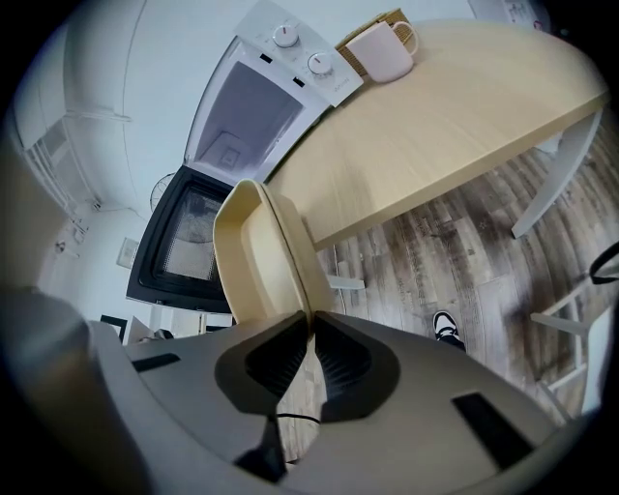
### Roughly how much farther back than the spot at pixel (288, 189) is the spot at pixel (400, 276)? Roughly is fine.
about 18 in

### Can you measure the spot at pixel (288, 189) to the spot at pixel (377, 241)? Roughly is fine.
about 32 in

### Compute the depth of the spot at pixel (402, 154) in camera coordinates. Roughly is fine.
about 5 in

### Next: the spot at pixel (445, 247) or the spot at pixel (397, 280), which is closer to the camera?
the spot at pixel (445, 247)

